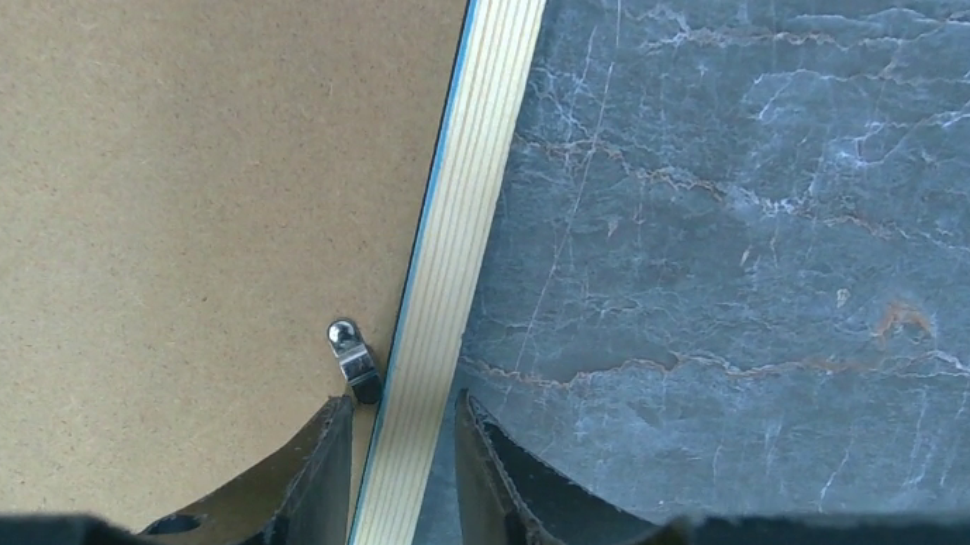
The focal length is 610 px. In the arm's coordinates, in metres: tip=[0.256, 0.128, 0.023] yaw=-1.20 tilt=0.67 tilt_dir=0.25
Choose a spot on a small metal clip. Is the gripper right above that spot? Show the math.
Small metal clip: at (356, 359)
Spot straight below the gripper: (400, 399)
Gap right in the picture ~ -0.011 m
Gap up in the picture ~ 0.011 m
Picture right, in the arm's axes = (cos(yaw), sin(yaw)) = (cos(-1.20), sin(-1.20)) = (0.362, -0.932)
Picture up, in the arm's axes = (-sin(yaw), cos(yaw)) = (0.932, 0.362)
Move = gap right * picture right + gap up * picture up = -0.011 * (0.362, -0.932) + 0.011 * (0.932, 0.362) = (0.006, 0.014) m
New position = tip + move = (0.256, 0.128) + (0.006, 0.014) = (0.262, 0.142) m
Distance to move = sqrt(0.006**2 + 0.014**2) = 0.015 m
Lined up (within 0.02 m)? 0.015 < 0.02, so yes
